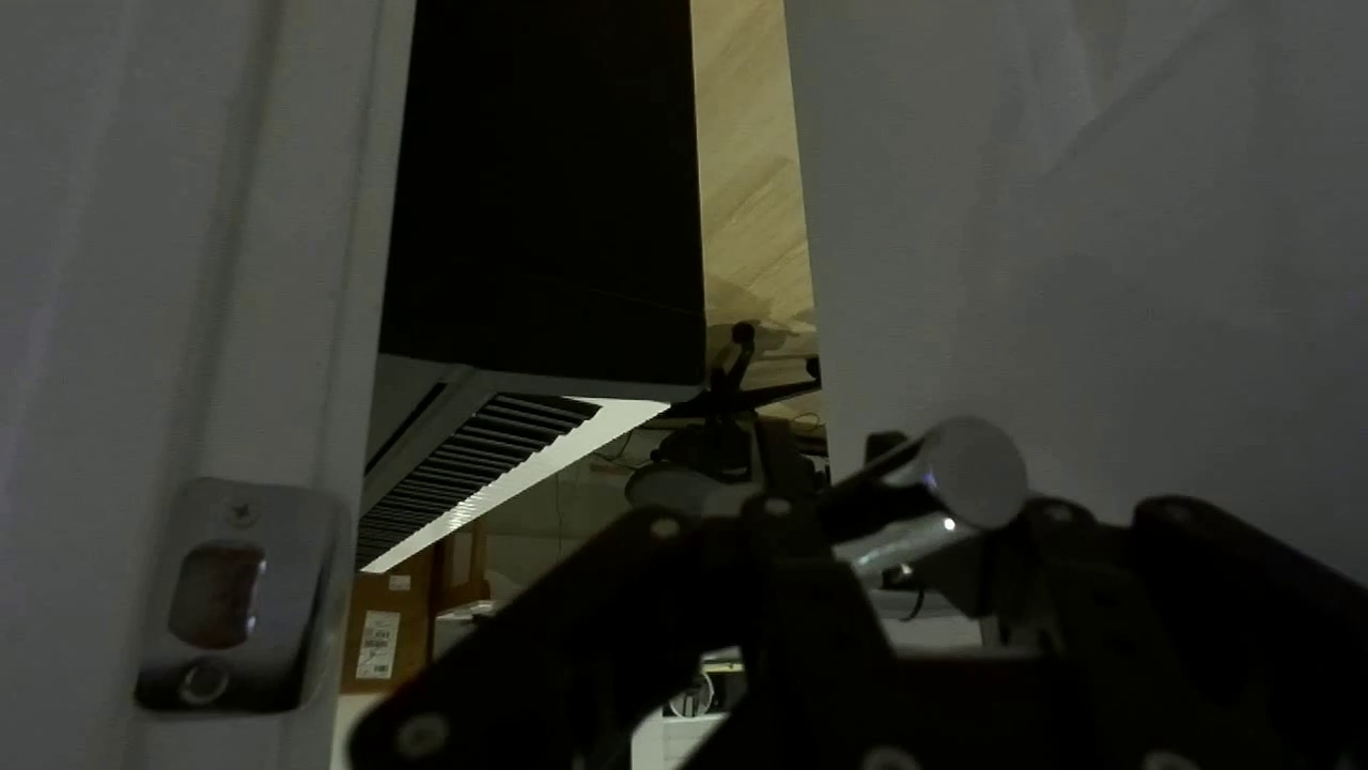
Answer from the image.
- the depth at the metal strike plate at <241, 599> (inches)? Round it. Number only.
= 8
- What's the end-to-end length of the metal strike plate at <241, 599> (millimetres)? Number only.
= 56
